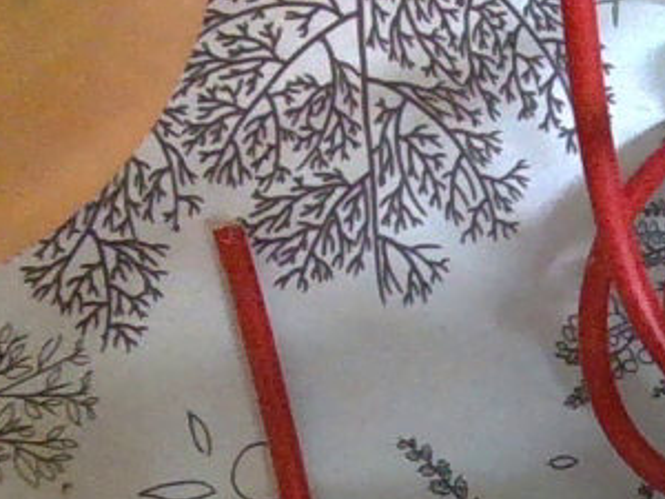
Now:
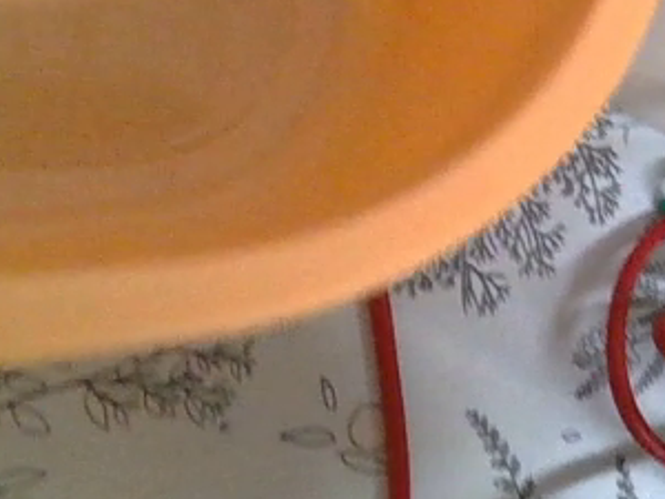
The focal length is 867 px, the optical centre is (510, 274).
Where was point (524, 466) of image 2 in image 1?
out of view
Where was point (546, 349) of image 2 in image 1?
[513, 341]
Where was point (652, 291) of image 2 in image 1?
out of view
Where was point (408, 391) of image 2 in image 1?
[311, 419]
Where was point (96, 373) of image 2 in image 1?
out of view
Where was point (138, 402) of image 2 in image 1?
out of view
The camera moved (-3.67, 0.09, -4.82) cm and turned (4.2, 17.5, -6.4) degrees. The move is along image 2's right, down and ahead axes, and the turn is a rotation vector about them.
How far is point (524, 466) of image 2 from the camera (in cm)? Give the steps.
In image 1: out of view, so can't triangulate
Estimated depth ≈ 13.9 cm
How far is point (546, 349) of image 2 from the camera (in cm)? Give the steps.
In image 1: (513, 341)
Lens distortion: small
With the camera's turn undone = (513, 341) rotated by (-4.2, -17.5, 6.4) degrees = (227, 395)
Parallax in x = 227 - 546 = -319 px
Pixels from centre = 227 - 510 = -283 px
Depth = (focal length × move right - pixels from centre × move ahead) / parallax = (867 × (-3.67) - (-283) × (-4.82)) / (-319) = (-3181.89 - 1364.06) / (-319) = -4545.95 / (-319) = 14.3 cm
